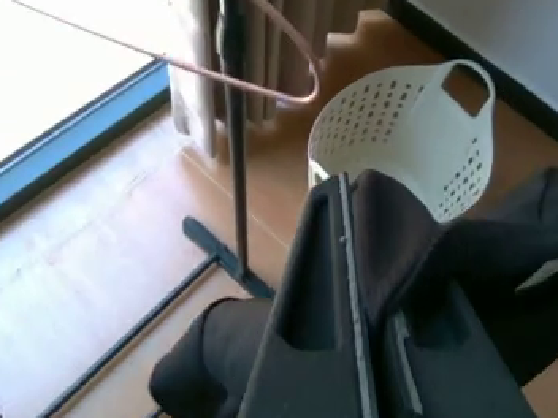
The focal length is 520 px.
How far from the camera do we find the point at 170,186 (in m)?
1.35

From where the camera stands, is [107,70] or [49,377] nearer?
[49,377]

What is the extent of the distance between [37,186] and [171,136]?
35.2 cm

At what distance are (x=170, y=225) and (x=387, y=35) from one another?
2.928 ft

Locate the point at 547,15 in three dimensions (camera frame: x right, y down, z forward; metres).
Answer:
(0.661, -0.479, 1.225)

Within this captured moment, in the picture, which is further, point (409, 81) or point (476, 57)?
point (476, 57)

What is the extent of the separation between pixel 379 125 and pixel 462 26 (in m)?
0.50

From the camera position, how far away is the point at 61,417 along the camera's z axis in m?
1.10

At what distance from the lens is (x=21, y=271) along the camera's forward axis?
123.5 centimetres

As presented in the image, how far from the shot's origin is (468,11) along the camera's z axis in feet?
4.56

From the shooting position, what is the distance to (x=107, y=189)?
1341 millimetres

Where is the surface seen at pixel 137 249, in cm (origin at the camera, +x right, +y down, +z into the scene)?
(-33.8, 9.7, 127.1)

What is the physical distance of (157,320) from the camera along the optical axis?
47.00 inches

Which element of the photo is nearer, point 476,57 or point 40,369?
point 40,369

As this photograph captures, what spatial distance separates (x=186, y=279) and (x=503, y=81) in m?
1.04

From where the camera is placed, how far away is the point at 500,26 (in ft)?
4.40

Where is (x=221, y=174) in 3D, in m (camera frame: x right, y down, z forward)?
(-0.148, -0.090, 1.374)

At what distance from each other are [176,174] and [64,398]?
22.91 inches

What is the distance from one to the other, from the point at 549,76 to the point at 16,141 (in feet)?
4.58

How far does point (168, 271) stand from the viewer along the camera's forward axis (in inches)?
49.08

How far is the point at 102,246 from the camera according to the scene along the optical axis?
1270 mm
